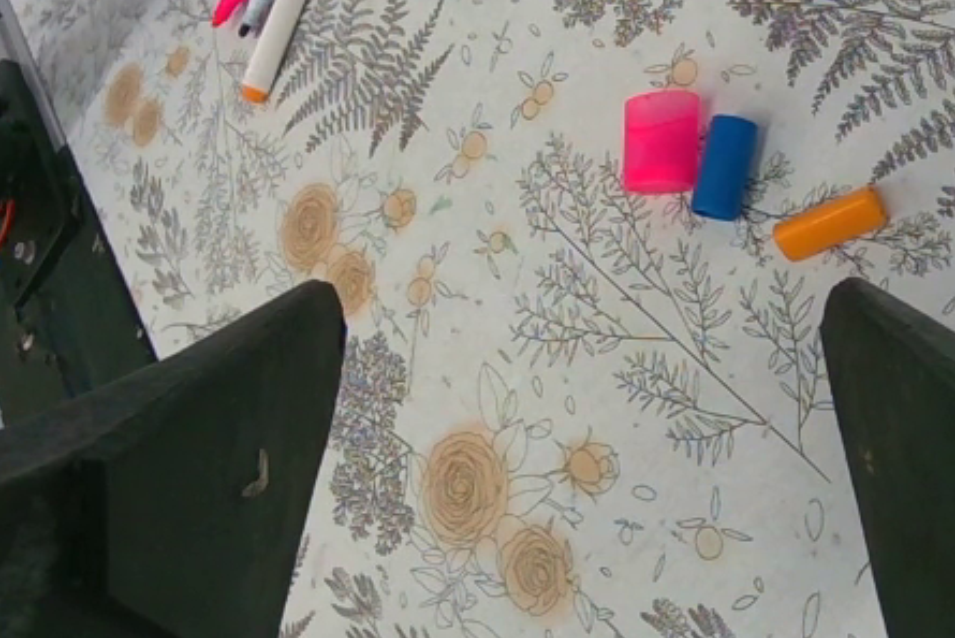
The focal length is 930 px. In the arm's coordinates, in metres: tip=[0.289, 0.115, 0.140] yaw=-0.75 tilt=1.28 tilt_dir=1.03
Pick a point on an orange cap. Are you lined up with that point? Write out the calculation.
Orange cap: at (853, 215)
Spot straight below the gripper: (869, 383)
Error right in the image ~ 0.003 m
Error up in the image ~ 0.045 m
Image right, in the arm's axes = (cos(yaw), sin(yaw)) = (cos(-0.75), sin(-0.75)) = (0.732, -0.682)
Image up, in the arm's axes = (-sin(yaw), cos(yaw)) = (0.682, 0.732)
Move = error right * image right + error up * image up = 0.003 * (0.732, -0.682) + 0.045 * (0.682, 0.732) = (0.033, 0.031) m
Goal = tip + move = (0.289, 0.115) + (0.033, 0.031) = (0.322, 0.146) m
Length of the move = sqrt(0.033**2 + 0.031**2) = 0.045 m
Lined up (within 0.02 m)? 0.045 >= 0.02, so no
